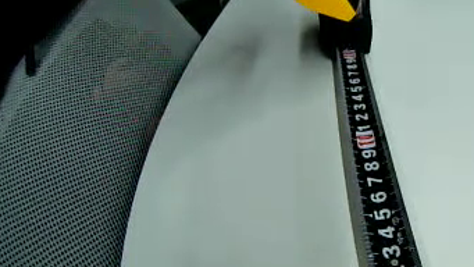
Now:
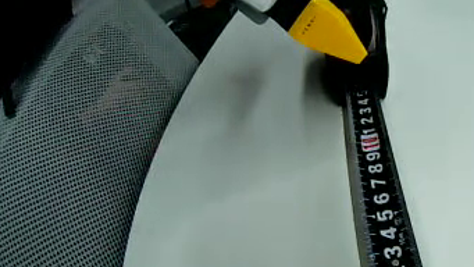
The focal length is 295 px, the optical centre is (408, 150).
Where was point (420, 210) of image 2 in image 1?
[400, 133]
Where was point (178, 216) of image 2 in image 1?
[190, 156]
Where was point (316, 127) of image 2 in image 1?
[312, 78]
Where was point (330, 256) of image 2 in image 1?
[325, 170]
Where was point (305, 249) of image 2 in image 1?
[304, 166]
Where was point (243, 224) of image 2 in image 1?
[250, 153]
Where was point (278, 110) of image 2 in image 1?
[279, 69]
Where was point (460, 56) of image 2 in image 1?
[435, 24]
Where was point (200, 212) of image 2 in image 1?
[211, 149]
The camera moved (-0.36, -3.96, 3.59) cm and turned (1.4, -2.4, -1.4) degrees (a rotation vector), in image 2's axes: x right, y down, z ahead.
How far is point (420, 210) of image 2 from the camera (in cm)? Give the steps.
In image 1: (400, 133)
Lens distortion: small
Without the rotation = (400, 133) rotated by (-1.4, 2.4, 1.4) degrees = (413, 140)
Parallax in y = 140 - 210 = -70 px
Pixels from centre = 140 - 150 = -10 px
Depth = (focal length * move down - pixels from centre * move ahead) / parallax = (295 * (-3.96) - (-10) * 3.59) / (-70) = (-1168.2 - (-35.9)) / (-70) = -1132.3 / (-70) = 16.2 cm
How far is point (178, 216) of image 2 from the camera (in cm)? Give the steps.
In image 1: (190, 156)
Lens distortion: too large to triangulate
Depth: about 15.1 cm
